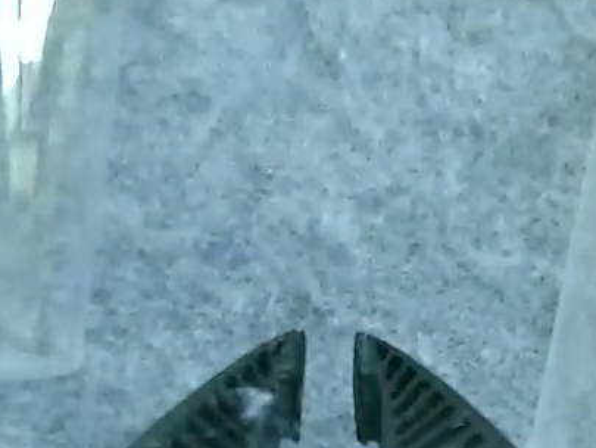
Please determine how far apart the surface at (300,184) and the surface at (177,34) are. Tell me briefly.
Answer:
Approximately 4.0 centimetres.
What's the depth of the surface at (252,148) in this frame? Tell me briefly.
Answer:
13.8 centimetres from the camera.
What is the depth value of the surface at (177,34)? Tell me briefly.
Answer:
Around 14.1 centimetres.
